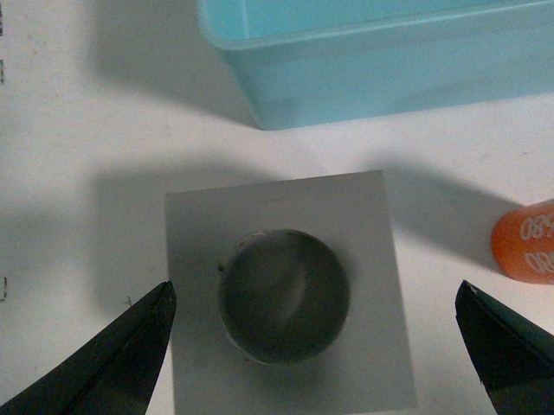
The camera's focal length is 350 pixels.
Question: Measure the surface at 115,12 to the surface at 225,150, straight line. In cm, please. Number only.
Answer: 13.8

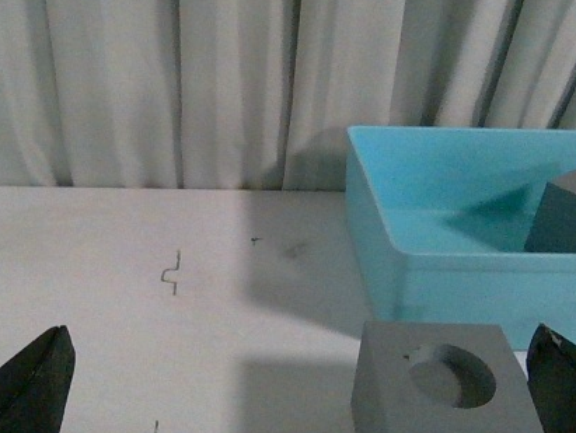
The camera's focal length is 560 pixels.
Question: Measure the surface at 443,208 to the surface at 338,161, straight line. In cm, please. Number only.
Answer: 13.1

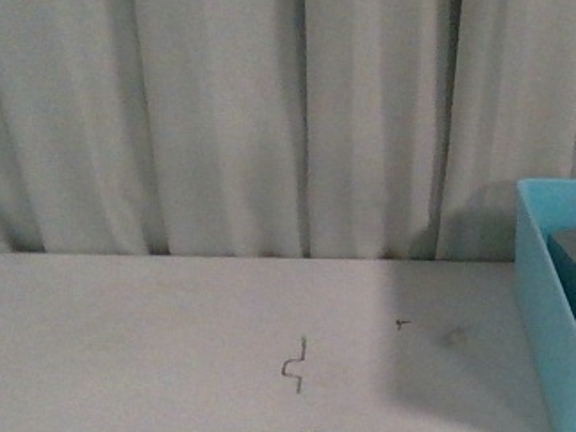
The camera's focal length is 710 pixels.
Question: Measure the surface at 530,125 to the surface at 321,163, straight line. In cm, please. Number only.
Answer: 18.1

